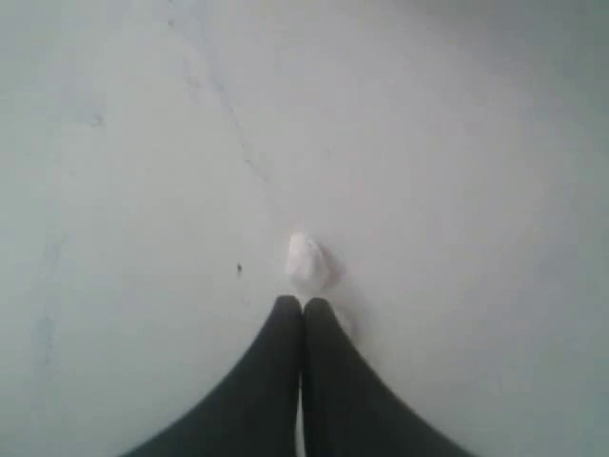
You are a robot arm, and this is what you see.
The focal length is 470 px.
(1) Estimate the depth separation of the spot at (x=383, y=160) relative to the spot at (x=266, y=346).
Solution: approx. 0.119m
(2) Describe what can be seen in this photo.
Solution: A pale, slightly marked surface fills most of the view, with a small white lump near the middle and another pale bit partly hidden just below it. A tiny dark speck lies to the left of the lump. Dark gripper fingers reach in from the bottom, and the top right corner is in shadow.
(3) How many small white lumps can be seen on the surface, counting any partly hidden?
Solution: Two
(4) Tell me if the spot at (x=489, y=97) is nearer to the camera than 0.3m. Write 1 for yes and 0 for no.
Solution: 1
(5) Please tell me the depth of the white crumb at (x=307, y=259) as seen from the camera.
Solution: approx. 0.212m
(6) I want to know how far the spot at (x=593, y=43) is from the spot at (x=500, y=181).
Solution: approx. 0.069m
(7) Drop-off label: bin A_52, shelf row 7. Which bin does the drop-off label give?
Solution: The label gives bin A_52.
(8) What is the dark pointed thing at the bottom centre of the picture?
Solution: The gripper's fingertips
